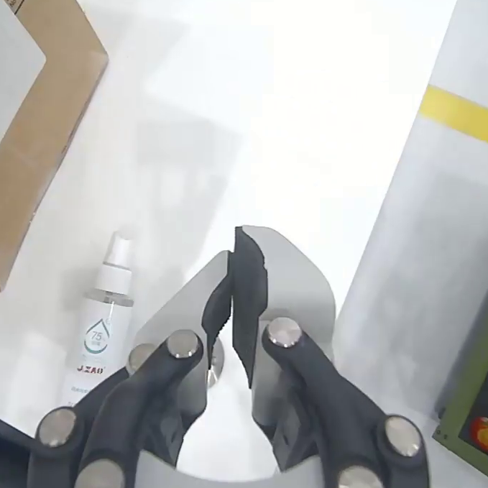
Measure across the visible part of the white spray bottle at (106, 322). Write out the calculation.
Real size ≈ 3.6 cm
Opposite edges: (79, 315), (128, 329)
Size in the image = √((128 - 79)² + (329 - 315)²) = 51 px
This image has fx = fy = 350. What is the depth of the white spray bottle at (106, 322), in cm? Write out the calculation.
Depth = focal length · real size / size in the image = 350 · 3.6 / 51 = 24.7 cm
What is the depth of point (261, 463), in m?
0.26
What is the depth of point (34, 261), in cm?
29.6
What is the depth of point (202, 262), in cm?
28.4
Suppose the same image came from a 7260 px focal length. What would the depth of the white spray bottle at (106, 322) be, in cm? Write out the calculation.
Depth = focal length · real size / size in the image = 7260 · 3.6 / 51 = 512.5 cm
